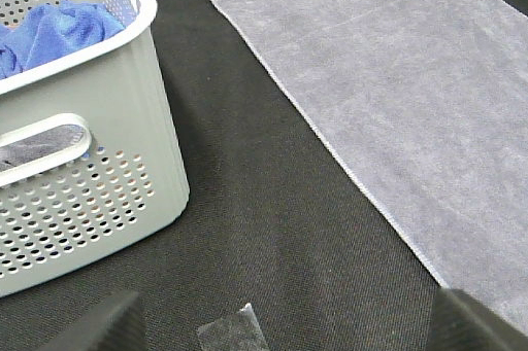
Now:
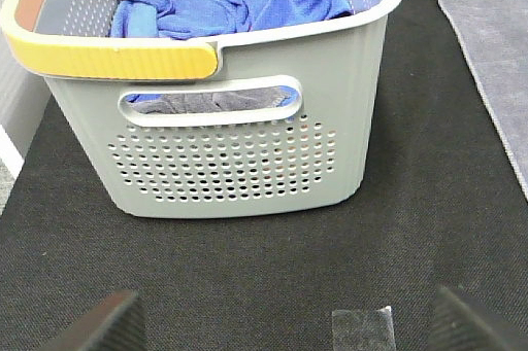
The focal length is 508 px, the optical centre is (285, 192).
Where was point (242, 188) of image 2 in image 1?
[62, 242]
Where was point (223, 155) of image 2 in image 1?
[26, 215]
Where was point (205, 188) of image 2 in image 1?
[20, 255]
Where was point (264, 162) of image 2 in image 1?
[76, 207]
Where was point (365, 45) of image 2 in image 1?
[136, 63]
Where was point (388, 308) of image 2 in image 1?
[248, 305]
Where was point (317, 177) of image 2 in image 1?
[140, 204]
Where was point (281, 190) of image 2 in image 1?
[106, 230]
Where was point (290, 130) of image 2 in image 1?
[91, 167]
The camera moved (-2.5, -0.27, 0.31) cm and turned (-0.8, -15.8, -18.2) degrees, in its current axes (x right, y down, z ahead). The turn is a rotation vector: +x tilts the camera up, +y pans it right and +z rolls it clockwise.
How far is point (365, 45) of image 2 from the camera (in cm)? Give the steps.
In image 1: (136, 63)
Lens distortion: small
Without the rotation = (136, 63) rotated by (0.8, 15.8, 18.2) degrees = (325, 42)
Shift in x = 325 − 365 = -40 px
Pixels from centre = 325 − 285 = 40 px
Depth = (focal length × move right − pixels from centre × move ahead) / shift = (508 × (-2.5) − 40 × 0.31) / (-40) = (-1270 − 12.4) / (-40) = -1282.4 / (-40) = 32.1 cm
